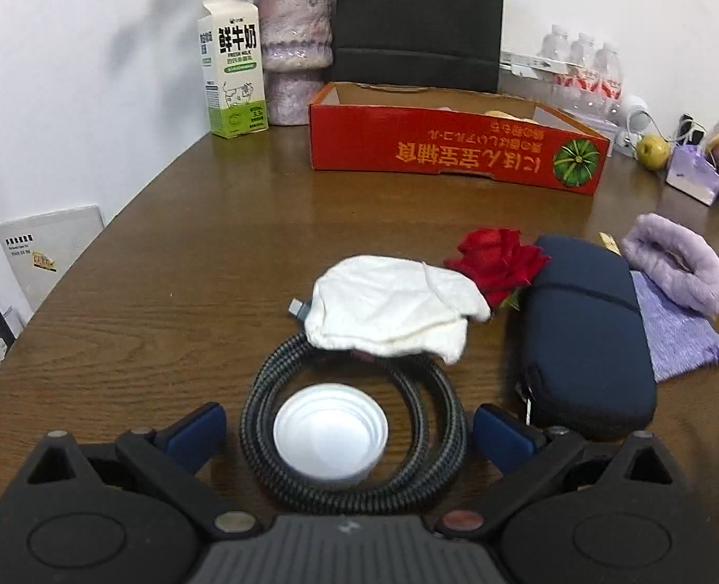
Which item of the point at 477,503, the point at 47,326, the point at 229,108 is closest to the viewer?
the point at 477,503

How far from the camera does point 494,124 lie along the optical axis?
1.141 ft

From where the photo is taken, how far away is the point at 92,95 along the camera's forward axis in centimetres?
59.5

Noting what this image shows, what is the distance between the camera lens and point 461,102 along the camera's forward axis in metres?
0.54

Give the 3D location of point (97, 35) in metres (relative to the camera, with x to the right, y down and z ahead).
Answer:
(-0.519, -0.528, 0.518)

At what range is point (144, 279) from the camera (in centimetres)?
23.8

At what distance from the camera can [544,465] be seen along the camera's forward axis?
7.6 centimetres

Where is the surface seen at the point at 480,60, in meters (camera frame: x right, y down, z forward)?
(0.189, -0.362, 0.507)

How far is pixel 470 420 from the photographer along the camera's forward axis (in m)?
0.15

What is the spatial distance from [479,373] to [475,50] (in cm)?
53.8

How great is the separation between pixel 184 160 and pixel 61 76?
0.52m

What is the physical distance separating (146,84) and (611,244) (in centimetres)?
79.7

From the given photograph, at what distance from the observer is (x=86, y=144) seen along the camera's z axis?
658mm

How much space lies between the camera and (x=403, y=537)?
0.05 metres

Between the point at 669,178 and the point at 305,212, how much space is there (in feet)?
2.04

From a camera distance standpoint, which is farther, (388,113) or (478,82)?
(478,82)

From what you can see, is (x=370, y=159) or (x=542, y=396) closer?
(x=542, y=396)
